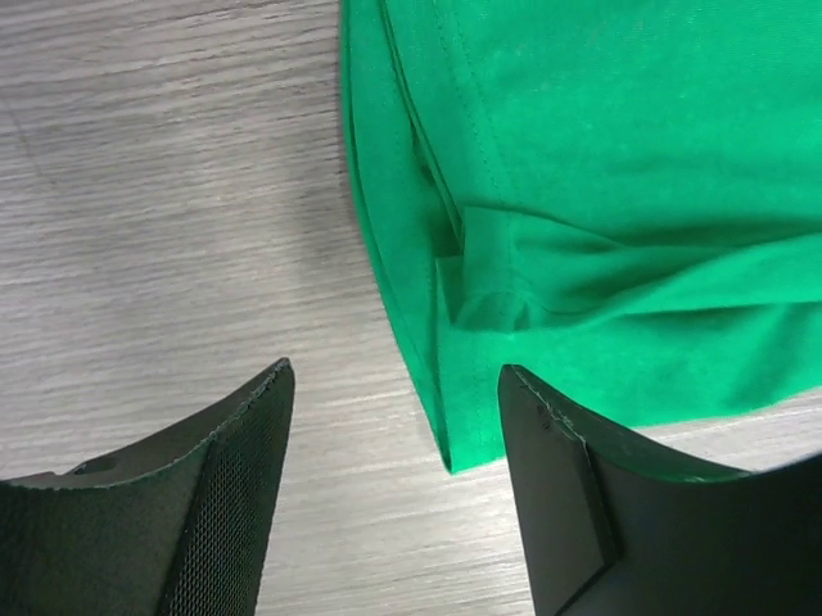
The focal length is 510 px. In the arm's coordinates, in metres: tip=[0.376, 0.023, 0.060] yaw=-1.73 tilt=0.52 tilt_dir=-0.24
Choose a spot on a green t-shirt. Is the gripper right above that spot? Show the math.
Green t-shirt: at (586, 176)
Spot straight below the gripper: (396, 319)
Offset right in the picture ≈ 0.063 m
Offset up in the picture ≈ 0.053 m
Picture right, in the arm's axes = (cos(yaw), sin(yaw)) = (cos(-1.73), sin(-1.73)) = (-0.159, -0.987)
Picture up, in the arm's axes = (-sin(yaw), cos(yaw)) = (0.987, -0.159)
Move = offset right · picture right + offset up · picture up = 0.063 · (-0.159, -0.987) + 0.053 · (0.987, -0.159) = (0.042, -0.071) m
New position = tip + move = (0.376, 0.023) + (0.042, -0.071) = (0.418, -0.048) m
Length of the move = √(0.042² + (-0.071)²) = 0.082 m
Lined up (within 0.02 m)? 0.082 ≥ 0.02, so no
